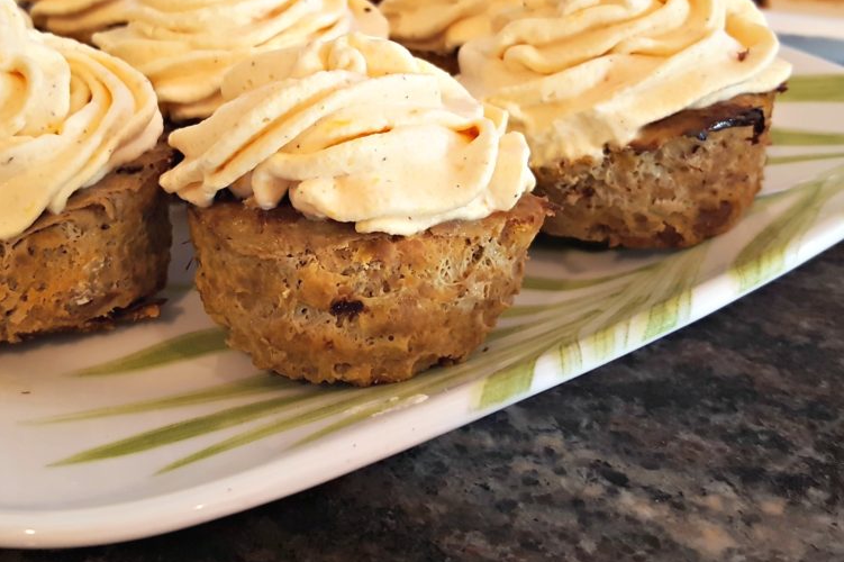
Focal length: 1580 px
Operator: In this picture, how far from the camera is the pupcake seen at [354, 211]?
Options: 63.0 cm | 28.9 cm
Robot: 28.9 cm
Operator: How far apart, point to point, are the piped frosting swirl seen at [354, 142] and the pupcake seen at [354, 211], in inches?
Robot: 0.5 in
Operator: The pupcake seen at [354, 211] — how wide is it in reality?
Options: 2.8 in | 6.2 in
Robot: 2.8 in
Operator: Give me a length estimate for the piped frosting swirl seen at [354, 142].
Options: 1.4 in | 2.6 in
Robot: 2.6 in
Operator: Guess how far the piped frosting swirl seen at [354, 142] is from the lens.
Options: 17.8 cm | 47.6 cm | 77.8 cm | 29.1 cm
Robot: 29.1 cm
